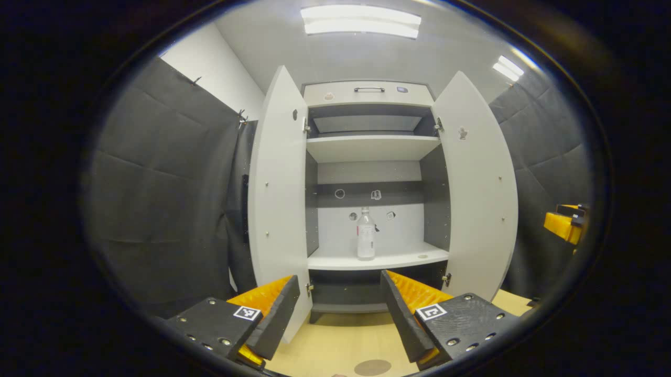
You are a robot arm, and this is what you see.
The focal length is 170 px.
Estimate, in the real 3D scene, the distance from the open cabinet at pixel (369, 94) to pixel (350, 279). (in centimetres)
approx. 92.2 cm
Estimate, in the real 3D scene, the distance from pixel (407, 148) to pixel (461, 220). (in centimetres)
approx. 37.8 cm
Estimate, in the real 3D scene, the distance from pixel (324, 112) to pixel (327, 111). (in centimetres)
approx. 1.5 cm
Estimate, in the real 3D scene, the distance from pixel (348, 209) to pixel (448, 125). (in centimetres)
approx. 58.1 cm
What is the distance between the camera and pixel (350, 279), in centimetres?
approx. 70.0 cm
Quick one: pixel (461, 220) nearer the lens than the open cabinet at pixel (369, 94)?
yes
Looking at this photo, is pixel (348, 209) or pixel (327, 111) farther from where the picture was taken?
pixel (348, 209)
